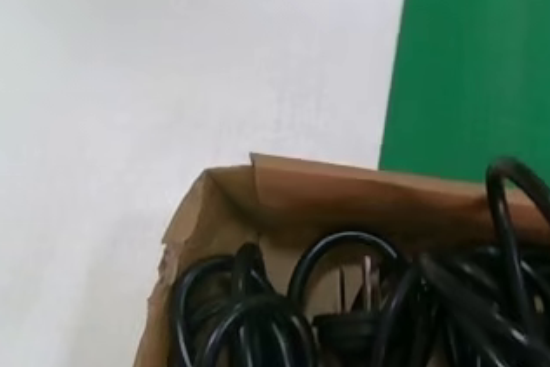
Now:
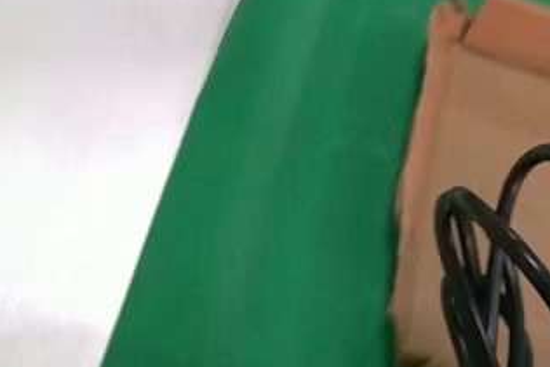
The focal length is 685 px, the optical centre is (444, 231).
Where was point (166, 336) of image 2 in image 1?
[444, 133]
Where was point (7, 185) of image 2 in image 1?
out of view
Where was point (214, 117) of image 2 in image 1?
out of view
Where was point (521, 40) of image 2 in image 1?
out of view
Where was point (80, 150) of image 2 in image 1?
out of view
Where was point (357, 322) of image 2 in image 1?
out of view
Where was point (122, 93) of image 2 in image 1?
out of view
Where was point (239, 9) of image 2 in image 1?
out of view
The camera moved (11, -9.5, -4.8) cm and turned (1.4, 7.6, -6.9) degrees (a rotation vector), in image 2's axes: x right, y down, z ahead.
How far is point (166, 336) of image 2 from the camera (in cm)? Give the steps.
In image 1: (444, 133)
Lens distortion: small
With the camera's turn undone = (444, 133) rotated by (-1.4, -7.6, 6.9) degrees = (364, 145)
Shift in x = 364 - 166 = 198 px
Pixels from centre = 364 - 444 = -80 px
Depth = (focal length * move right - pixels from centre * move ahead) / shift = (685 * 11 - (-80) * (-4.8)) / 198 = (7535 - 384) / 198 = 7151 / 198 = 36.1 cm
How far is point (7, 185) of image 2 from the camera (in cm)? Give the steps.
In image 1: out of view, so can't triangulate
Depth by eye ≈ 36.2 cm
